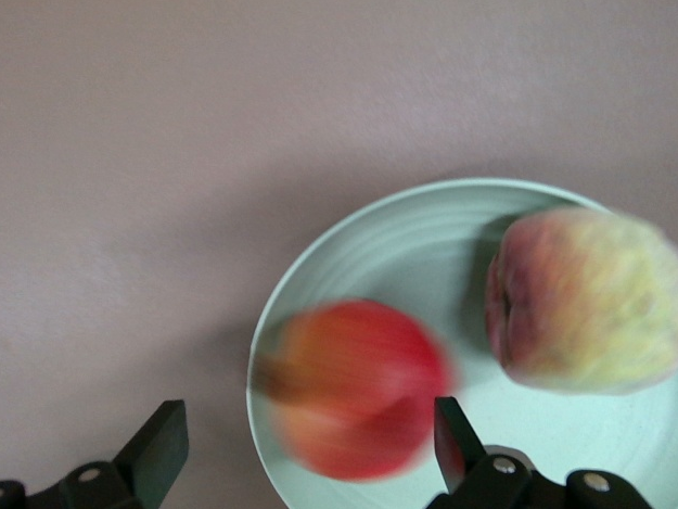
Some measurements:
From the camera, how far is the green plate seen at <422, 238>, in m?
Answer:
0.210 m.
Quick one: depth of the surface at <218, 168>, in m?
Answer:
0.221 m.
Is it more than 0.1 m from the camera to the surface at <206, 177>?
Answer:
Yes.
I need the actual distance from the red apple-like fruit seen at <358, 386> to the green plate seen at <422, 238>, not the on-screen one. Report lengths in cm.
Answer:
7.9 cm.
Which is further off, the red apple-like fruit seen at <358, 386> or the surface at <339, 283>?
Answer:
The surface at <339, 283>.
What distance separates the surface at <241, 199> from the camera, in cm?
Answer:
22.2 cm.
